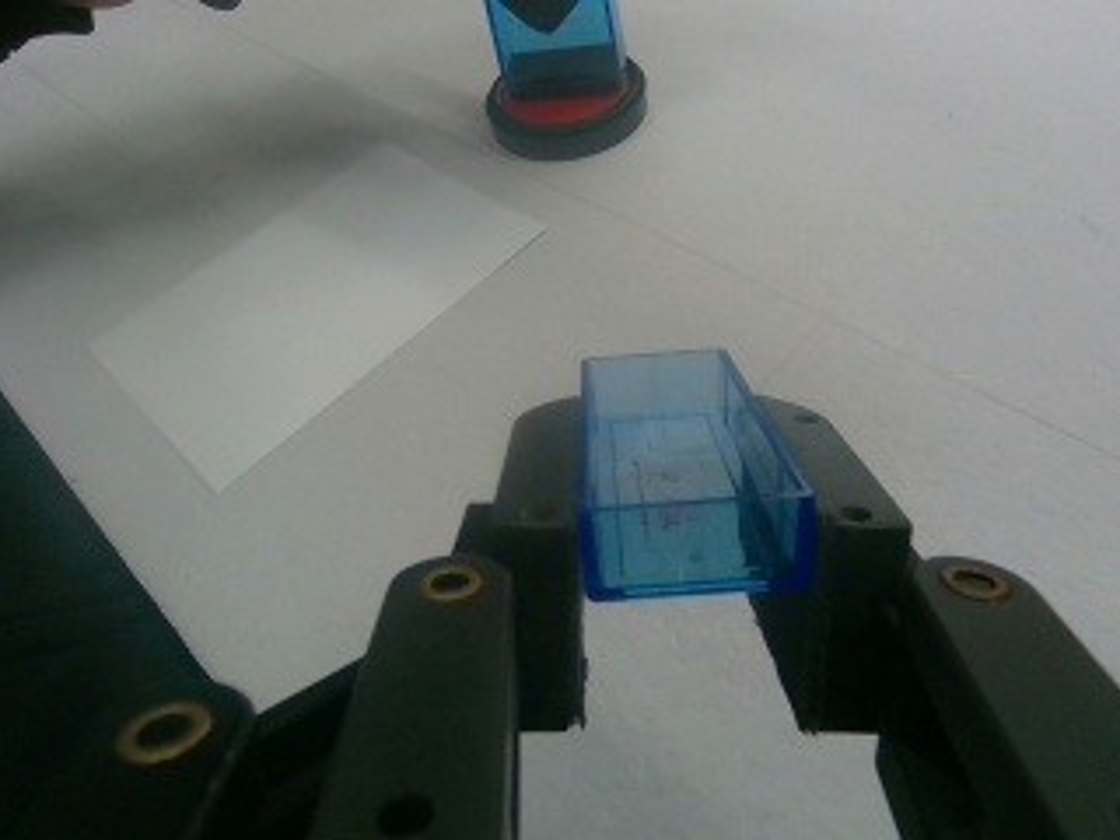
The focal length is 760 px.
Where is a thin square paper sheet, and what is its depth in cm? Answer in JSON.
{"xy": [250, 344], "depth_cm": 27.4}
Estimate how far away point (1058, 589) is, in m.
0.184
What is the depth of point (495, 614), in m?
0.067
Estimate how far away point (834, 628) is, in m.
0.076
